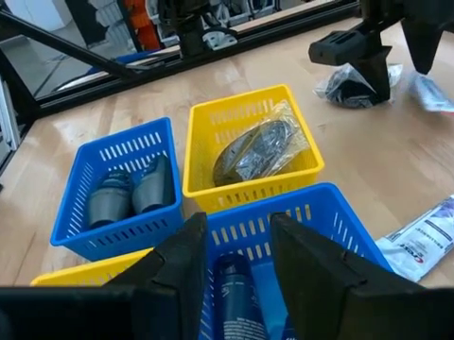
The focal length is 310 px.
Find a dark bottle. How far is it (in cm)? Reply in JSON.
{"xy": [230, 284], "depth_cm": 20.4}
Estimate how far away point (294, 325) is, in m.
0.08
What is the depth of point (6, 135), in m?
0.55
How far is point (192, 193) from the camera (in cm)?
24.6
